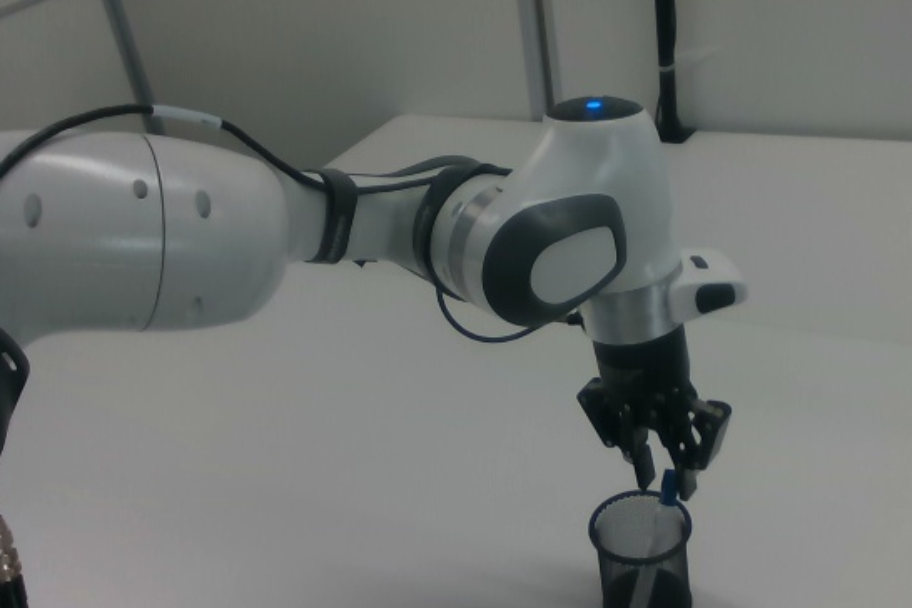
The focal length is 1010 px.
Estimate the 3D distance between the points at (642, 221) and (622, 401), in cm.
18.4
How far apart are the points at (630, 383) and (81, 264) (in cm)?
42.6
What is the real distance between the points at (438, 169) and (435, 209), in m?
0.046
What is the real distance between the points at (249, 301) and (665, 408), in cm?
37.9
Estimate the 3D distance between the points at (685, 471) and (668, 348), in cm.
13.2
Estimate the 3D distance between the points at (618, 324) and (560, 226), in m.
0.121
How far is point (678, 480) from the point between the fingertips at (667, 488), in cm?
3.5
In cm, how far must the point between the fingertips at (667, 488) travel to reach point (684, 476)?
3.6
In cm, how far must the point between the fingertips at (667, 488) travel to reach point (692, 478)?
4.0
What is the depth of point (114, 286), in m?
0.522
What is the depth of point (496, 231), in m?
0.666
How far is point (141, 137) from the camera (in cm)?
54.9
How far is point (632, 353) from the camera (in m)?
0.780
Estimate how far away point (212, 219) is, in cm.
53.5
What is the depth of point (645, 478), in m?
0.900
